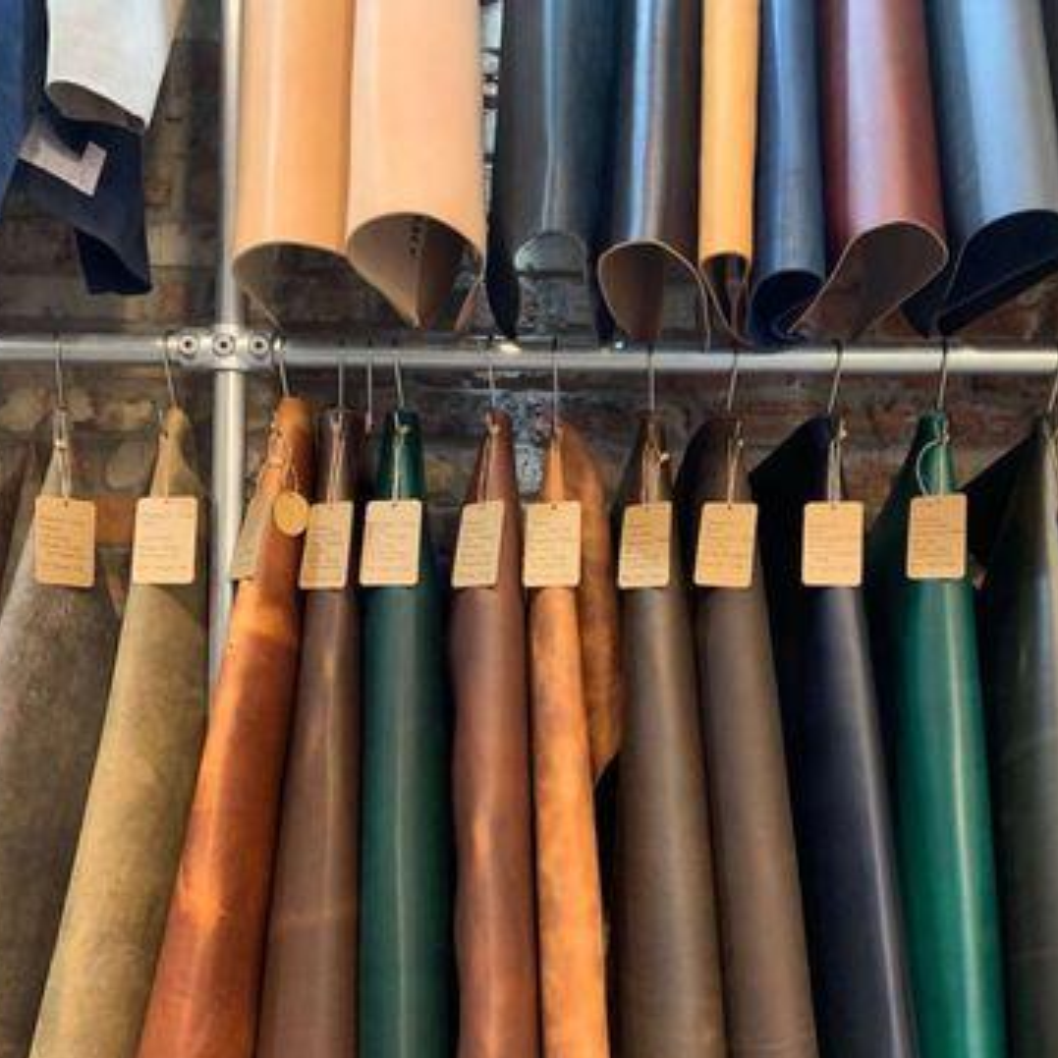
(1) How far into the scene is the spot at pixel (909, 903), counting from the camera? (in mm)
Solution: Roughly 2141 mm.
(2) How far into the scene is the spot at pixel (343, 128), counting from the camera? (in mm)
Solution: Roughly 2190 mm.
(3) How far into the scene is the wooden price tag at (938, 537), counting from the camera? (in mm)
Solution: Roughly 2200 mm.
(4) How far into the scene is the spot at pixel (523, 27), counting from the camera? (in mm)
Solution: Roughly 2212 mm.
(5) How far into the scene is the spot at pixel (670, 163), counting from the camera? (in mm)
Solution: Roughly 2154 mm.
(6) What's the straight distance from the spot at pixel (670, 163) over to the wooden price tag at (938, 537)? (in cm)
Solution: Close to 56.7 cm.
